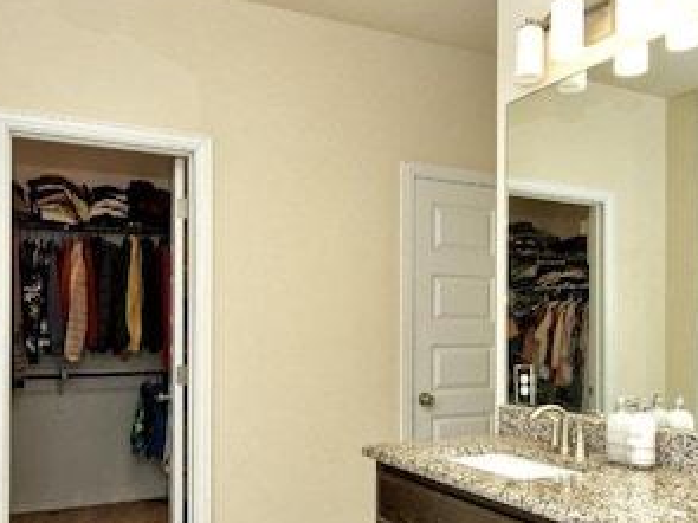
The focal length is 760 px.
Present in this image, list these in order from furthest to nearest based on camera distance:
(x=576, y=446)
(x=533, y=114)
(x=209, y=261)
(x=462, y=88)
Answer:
(x=462, y=88) → (x=209, y=261) → (x=533, y=114) → (x=576, y=446)

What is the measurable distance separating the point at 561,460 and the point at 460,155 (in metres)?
2.10

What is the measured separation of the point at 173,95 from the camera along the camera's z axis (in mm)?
3274

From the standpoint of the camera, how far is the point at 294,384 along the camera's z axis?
3.40 m

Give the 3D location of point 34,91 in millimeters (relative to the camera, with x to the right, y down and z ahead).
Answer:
(-1211, -648, 3045)

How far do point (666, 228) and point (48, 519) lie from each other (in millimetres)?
4511

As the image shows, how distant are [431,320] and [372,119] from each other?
101 centimetres

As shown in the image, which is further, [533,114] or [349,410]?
[349,410]

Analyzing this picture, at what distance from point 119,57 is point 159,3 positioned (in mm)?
298

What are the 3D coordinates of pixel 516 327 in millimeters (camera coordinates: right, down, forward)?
(584, 233, 2580)

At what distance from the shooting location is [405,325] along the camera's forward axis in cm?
363

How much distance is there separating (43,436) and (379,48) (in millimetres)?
3631

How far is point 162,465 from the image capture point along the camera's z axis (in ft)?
18.5

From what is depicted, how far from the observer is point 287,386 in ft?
11.1

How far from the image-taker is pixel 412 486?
81.3 inches

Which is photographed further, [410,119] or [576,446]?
[410,119]

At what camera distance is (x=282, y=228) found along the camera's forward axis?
11.2 feet

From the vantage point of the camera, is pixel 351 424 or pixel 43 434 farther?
pixel 43 434

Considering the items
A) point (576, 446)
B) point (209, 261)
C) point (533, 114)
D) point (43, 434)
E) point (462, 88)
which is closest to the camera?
point (576, 446)

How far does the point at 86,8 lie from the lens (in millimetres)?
3156

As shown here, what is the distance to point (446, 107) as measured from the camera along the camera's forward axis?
388 cm

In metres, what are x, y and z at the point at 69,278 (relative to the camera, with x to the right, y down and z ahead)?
(-1.83, 0.12, 5.08)

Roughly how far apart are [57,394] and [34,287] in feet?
2.88
